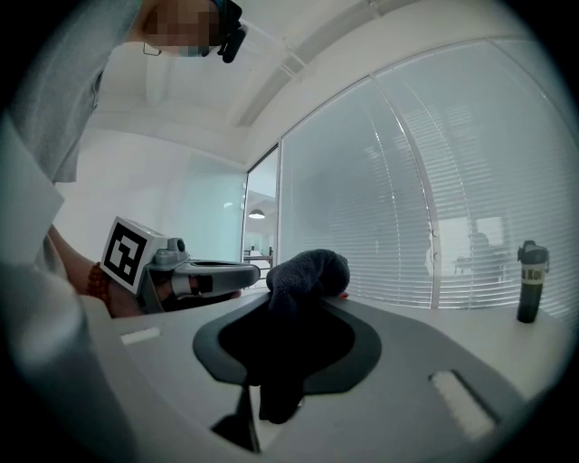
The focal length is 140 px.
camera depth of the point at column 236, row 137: 2.11 metres
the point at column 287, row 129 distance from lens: 1.34 metres
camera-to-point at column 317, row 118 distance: 1.02 metres
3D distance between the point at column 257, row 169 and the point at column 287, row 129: 0.83 metres
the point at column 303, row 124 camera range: 1.16 metres
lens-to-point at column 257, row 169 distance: 2.00 metres
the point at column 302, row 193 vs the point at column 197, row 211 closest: the point at column 302, row 193
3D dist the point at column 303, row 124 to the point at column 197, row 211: 1.65 metres
